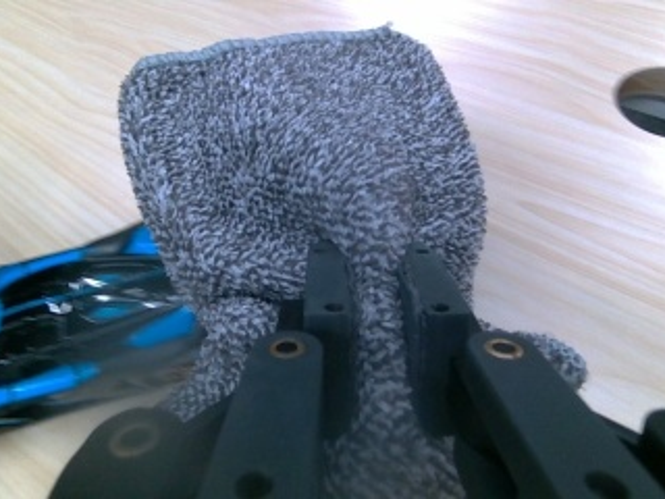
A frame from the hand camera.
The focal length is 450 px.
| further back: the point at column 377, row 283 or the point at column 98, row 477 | point at column 377, row 283 |
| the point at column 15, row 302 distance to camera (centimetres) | 18 |
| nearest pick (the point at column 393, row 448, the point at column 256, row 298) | point at column 393, row 448 |
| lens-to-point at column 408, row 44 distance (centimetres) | 14 |
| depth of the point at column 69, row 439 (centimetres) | 18 |
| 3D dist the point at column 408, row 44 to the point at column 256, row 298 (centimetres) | 10 |
